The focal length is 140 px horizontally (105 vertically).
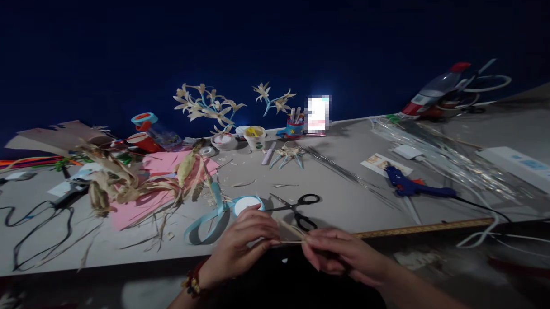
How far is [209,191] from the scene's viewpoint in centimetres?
39.6

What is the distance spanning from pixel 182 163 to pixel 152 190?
0.132 metres

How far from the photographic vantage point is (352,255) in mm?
185

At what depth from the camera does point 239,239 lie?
19.6cm

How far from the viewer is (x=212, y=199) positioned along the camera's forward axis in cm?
37.8

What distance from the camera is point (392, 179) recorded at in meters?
0.404

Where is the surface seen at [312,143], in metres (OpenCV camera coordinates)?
(0.132, -0.052, 0.528)

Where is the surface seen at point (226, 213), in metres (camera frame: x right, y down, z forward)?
(-0.124, 0.201, 0.351)

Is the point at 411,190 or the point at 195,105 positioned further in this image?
the point at 411,190

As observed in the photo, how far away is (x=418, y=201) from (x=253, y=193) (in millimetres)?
403

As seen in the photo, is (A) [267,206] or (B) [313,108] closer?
(A) [267,206]

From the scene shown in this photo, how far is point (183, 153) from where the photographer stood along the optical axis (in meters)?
0.509

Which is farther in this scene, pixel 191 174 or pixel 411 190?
pixel 191 174

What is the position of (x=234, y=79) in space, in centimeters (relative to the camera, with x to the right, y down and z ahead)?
(-16.3, -40.2, 55.9)

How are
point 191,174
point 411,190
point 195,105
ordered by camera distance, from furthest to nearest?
point 191,174, point 411,190, point 195,105

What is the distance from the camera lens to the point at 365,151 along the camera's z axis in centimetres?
49.0

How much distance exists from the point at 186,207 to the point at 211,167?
0.544 ft

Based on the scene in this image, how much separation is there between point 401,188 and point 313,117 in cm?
38.3

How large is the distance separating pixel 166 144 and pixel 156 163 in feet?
0.338

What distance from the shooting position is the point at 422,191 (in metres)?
0.387

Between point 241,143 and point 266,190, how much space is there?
0.260 m

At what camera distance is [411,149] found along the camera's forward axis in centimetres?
48.2

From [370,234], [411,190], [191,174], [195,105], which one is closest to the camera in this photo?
[195,105]
